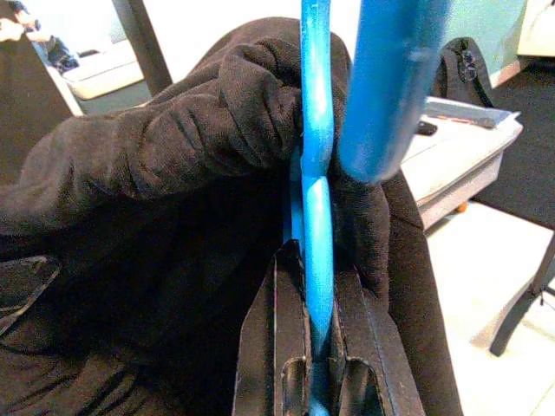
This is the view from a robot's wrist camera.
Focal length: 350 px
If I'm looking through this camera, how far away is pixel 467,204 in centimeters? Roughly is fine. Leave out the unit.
111
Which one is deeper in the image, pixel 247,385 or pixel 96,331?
pixel 96,331
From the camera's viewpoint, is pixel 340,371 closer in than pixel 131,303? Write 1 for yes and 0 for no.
1
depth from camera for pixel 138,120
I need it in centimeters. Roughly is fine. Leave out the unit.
10
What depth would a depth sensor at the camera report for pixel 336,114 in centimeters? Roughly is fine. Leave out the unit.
9
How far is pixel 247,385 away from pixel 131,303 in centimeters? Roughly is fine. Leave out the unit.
10
